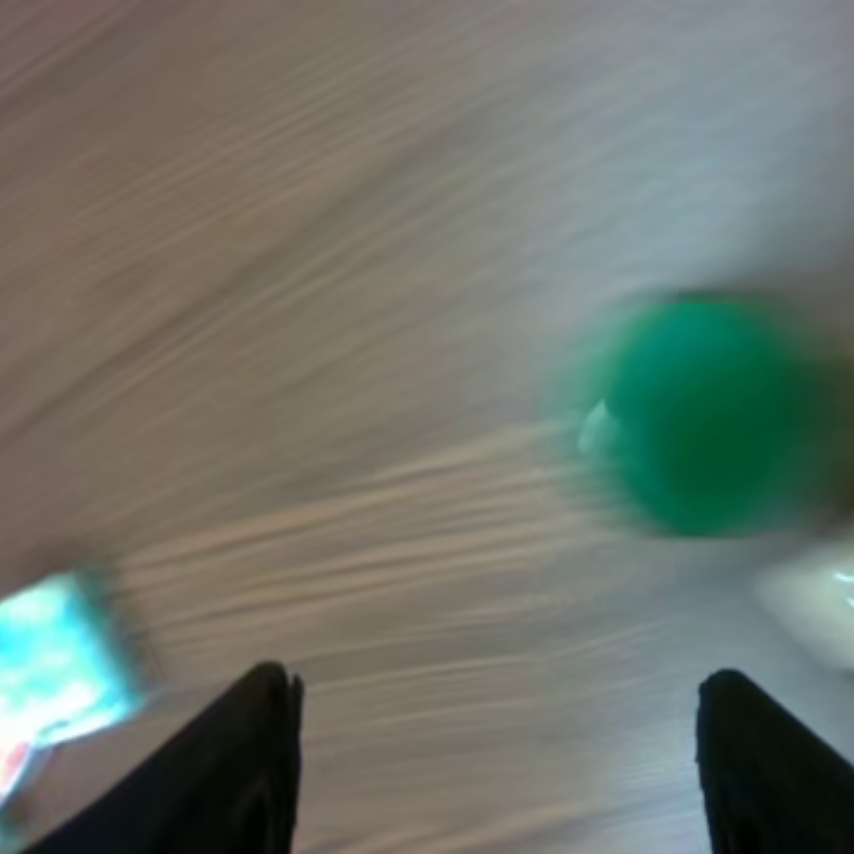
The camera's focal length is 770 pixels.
the round green lid forward separation from fingertips along the tool axis - 5 in
the round green lid horizontal side vs hand - Right
